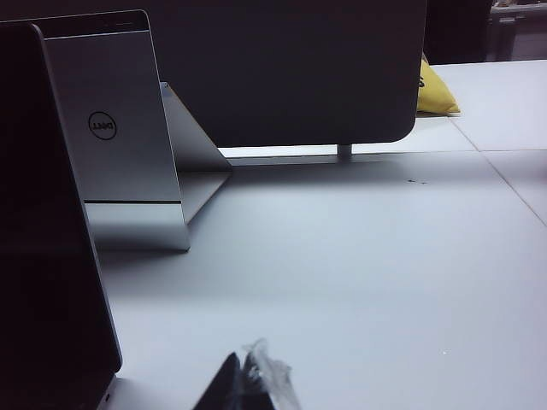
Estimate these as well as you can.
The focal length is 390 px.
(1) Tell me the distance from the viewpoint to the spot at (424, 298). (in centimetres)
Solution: about 32.4 cm
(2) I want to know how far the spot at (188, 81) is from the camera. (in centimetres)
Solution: about 58.7 cm
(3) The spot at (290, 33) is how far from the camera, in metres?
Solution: about 0.544 m
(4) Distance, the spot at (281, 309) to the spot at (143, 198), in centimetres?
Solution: about 18.5 cm
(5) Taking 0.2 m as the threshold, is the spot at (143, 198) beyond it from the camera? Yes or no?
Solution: yes
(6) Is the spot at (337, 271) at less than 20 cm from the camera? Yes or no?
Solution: no
